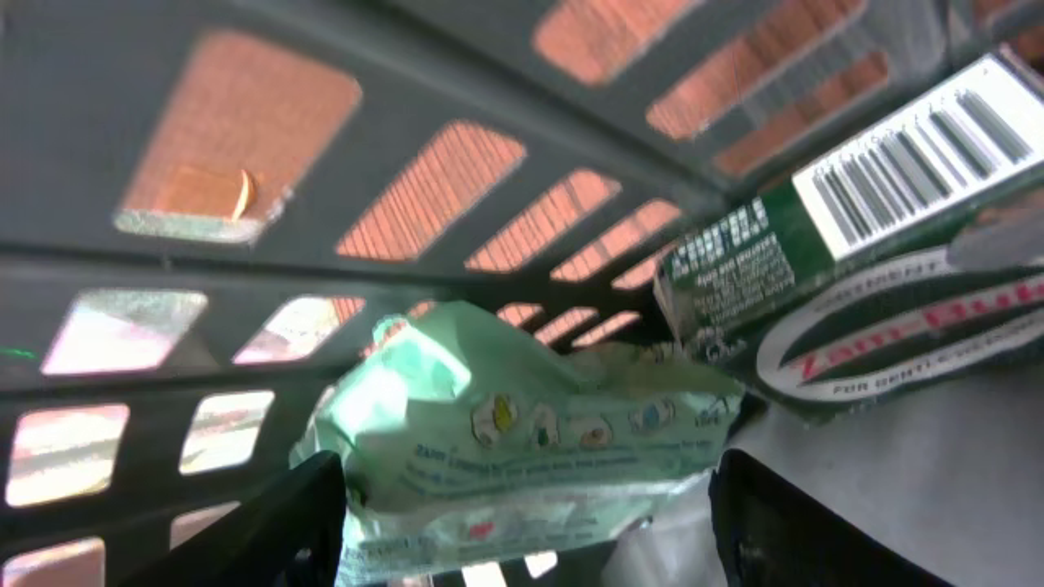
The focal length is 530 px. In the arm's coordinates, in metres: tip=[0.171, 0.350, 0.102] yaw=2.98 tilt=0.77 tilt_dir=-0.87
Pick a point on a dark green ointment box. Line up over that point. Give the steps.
Dark green ointment box: pixel (857, 291)
Going straight down, the gripper lands at: (552, 468)
Gap right in the picture ~ 0.050 m
Gap up in the picture ~ 0.035 m
Picture right, in the arm's axes = (cos(yaw), sin(yaw)) = (cos(2.98), sin(2.98)) = (-0.987, 0.161)
Picture up, in the arm's axes = (-sin(yaw), cos(yaw)) = (-0.161, -0.987)
Move = gap right * picture right + gap up * picture up = 0.050 * (-0.987, 0.161) + 0.035 * (-0.161, -0.987) = (-0.055, -0.026) m
New position = tip + move = (0.171, 0.350) + (-0.055, -0.026) = (0.116, 0.324) m
Length of the move = sqrt((-0.055)**2 + (-0.026)**2) = 0.061 m
Lined up to begin with (within 0.02 m)? 0.061 >= 0.02, so no
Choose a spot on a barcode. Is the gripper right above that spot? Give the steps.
Barcode: pixel (963, 139)
Going straight down, the gripper lands at: (552, 468)
Gap right in the picture ~ 0.064 m
Gap up in the picture ~ 0.056 m
Picture right, in the arm's axes = (cos(yaw), sin(yaw)) = (cos(2.98), sin(2.98)) = (-0.987, 0.161)
Picture up, in the arm's axes = (-sin(yaw), cos(yaw)) = (-0.161, -0.987)
Move = gap right * picture right + gap up * picture up = 0.064 * (-0.987, 0.161) + 0.056 * (-0.161, -0.987) = (-0.072, -0.045) m
New position = tip + move = (0.171, 0.350) + (-0.072, -0.045) = (0.099, 0.305) m
Length of the move = sqrt((-0.072)**2 + (-0.045)**2) = 0.085 m
Lined up (within 0.02 m)? 0.085 >= 0.02, so no
